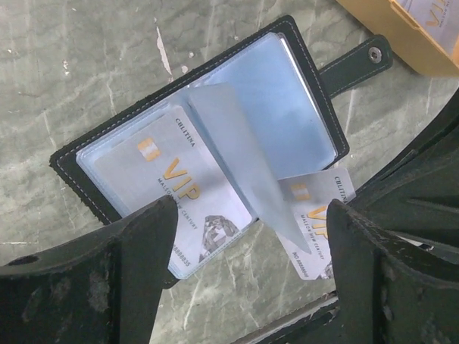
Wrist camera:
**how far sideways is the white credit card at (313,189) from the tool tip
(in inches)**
It comes to 1.3 inches right.

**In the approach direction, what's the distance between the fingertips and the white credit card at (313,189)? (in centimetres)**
It's 1.9 centimetres.

